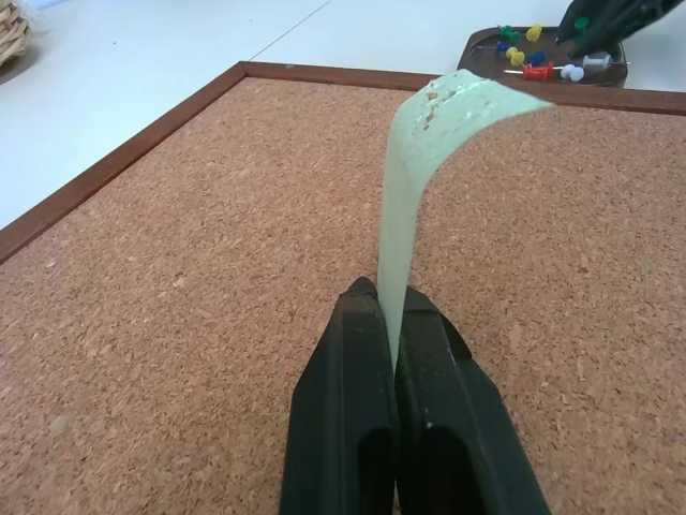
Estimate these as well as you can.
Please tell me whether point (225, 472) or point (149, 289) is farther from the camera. point (149, 289)
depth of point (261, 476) around 9.9 cm
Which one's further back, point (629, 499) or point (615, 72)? point (615, 72)
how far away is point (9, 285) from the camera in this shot around 15.7 cm
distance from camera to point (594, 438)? around 9.7 cm
